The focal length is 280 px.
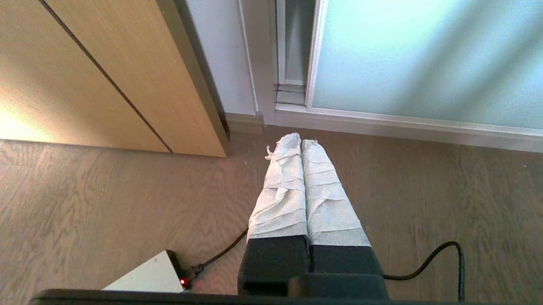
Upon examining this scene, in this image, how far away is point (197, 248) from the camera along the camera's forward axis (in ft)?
2.155

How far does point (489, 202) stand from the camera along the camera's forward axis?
2.245 feet

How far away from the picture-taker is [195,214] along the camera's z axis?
696mm

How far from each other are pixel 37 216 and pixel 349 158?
822mm

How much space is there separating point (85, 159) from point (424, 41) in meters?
0.887

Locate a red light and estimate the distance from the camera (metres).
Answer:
(183,281), 0.594 metres

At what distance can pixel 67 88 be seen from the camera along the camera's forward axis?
0.530 m

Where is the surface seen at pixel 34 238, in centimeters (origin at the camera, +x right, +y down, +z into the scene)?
(-58.5, 20.2, 67.2)

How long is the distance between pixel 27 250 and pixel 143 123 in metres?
0.423

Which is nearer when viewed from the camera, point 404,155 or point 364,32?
point 364,32

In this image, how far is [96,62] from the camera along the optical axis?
45.4cm

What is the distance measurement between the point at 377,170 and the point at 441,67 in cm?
28.1

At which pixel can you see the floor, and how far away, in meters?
(424,190), 0.700 meters

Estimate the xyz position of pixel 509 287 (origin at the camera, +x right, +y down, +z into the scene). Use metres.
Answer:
(0.523, 0.289, 0.605)

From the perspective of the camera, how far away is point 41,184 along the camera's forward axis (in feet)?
2.421

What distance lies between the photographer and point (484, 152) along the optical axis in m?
0.743

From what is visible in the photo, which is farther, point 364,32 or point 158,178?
point 158,178

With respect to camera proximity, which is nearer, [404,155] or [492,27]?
[492,27]

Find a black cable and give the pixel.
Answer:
(453, 243)

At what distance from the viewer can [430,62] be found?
0.557 meters
